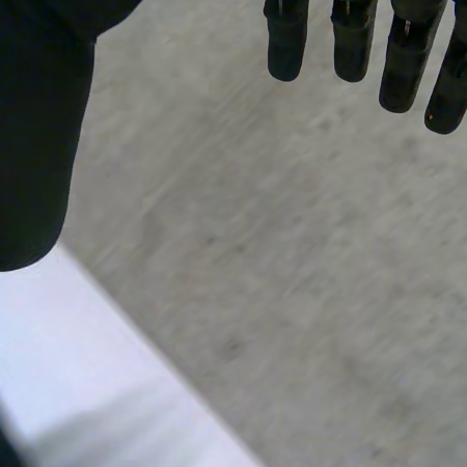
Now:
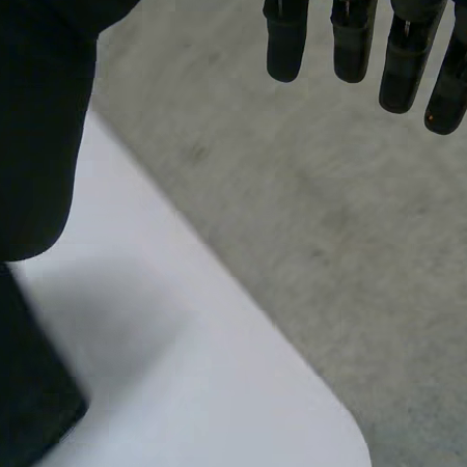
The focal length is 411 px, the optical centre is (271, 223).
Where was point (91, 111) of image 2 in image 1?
[121, 314]
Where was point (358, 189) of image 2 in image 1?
[414, 372]
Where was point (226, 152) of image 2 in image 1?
[263, 344]
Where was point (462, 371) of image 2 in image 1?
out of view
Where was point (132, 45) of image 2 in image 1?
[160, 245]
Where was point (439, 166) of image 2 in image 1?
out of view
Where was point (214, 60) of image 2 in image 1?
[241, 251]
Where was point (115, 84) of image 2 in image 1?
[145, 284]
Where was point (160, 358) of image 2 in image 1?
out of view
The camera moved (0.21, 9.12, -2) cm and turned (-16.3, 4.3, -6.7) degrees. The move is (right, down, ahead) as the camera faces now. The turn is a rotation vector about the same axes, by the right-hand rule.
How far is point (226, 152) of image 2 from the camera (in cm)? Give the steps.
Match in image 1: (263, 344)
Lens distortion: small
With the camera's turn undone = (263, 344) rotated by (16.3, -4.3, 6.7) degrees = (226, 221)
Shift in y = 221 - 152 = 69 px
Pixels from centre = 221 - 223 = -2 px
Depth = (focal length × move down - pixels from centre × move ahead) / shift = (411 × 9.12 - (-2) × (-2)) / 69 = (3748.32 - 4) / 69 = 3744.32 / 69 = 54.3 cm
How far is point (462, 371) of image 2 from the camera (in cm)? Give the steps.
Match in image 1: out of view, so can't triangulate
Depth ≈ 54.6 cm
